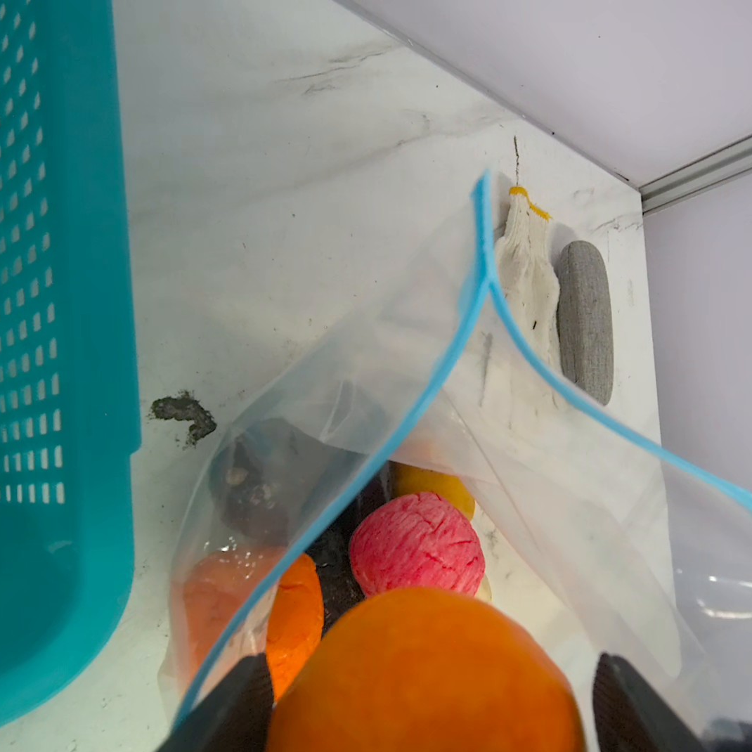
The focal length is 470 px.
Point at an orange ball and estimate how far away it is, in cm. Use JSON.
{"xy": [427, 715], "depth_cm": 7.4}
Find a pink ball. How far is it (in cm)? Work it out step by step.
Pixel: (418, 543)
Endpoints: (350, 544), (479, 543)
Size in the image = √((479 - 350)² + (544 - 543)²) = 129 px
Actual size ≈ 6.7 cm
Depth = focal length · actual size / size in the image = 470 · 6.7 / 129 = 24.4 cm
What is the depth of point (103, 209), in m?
0.145
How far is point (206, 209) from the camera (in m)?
0.266
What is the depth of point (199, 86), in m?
0.269
